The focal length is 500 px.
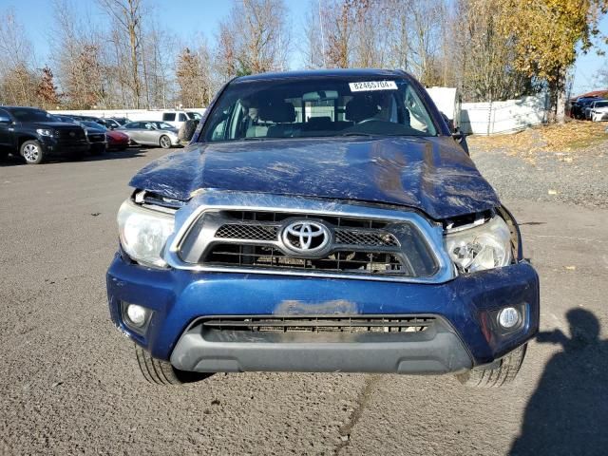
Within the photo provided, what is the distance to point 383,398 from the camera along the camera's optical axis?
8.59 ft

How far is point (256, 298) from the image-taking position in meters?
1.99

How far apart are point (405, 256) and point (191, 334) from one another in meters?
0.94

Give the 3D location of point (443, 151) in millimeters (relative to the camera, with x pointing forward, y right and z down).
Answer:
(2836, 792, -435)

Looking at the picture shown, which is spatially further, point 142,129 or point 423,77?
point 423,77

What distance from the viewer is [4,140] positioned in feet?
50.4

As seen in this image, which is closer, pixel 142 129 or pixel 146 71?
pixel 142 129

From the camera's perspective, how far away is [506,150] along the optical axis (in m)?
14.8

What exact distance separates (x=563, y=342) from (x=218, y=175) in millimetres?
2446

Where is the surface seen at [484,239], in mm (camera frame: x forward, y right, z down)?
(2146, 779, 51)

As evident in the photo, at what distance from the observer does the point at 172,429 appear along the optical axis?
2.38 meters

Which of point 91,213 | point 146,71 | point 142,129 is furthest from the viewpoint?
point 146,71

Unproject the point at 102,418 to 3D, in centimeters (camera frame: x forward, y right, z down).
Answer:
(247, -100, 94)

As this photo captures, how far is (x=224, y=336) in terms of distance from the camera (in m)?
2.07

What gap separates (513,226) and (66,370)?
8.50ft

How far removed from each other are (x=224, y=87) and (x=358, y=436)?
9.23ft

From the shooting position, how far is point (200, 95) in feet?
165

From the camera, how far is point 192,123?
3.97 metres

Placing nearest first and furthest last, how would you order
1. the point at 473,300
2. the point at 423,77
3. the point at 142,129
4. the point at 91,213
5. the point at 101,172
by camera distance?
the point at 473,300
the point at 91,213
the point at 101,172
the point at 142,129
the point at 423,77

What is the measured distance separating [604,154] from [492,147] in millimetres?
5121

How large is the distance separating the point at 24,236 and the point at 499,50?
108ft

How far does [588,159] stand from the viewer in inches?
443

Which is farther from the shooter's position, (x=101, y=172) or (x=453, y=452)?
(x=101, y=172)
